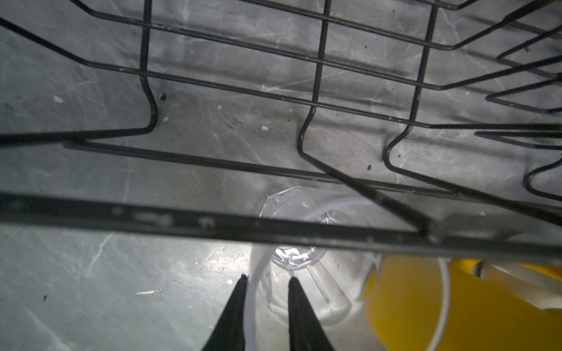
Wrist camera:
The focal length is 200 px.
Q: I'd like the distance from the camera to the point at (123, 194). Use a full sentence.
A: Relative to the camera, the point at (123, 194) sits at a depth of 5.7 inches.
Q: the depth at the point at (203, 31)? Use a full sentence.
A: The distance between the lens and the point at (203, 31) is 5.4 inches.
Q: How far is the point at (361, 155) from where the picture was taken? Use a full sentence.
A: The z-distance from the camera to the point at (361, 155) is 6.4 inches.
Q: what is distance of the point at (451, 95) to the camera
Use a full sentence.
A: In camera coordinates, the point at (451, 95) has a depth of 6.5 inches.
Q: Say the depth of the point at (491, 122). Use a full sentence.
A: In this image, the depth of the point at (491, 122) is roughly 6.8 inches.
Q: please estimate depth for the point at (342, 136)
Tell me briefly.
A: The depth at the point at (342, 136) is 6.2 inches.
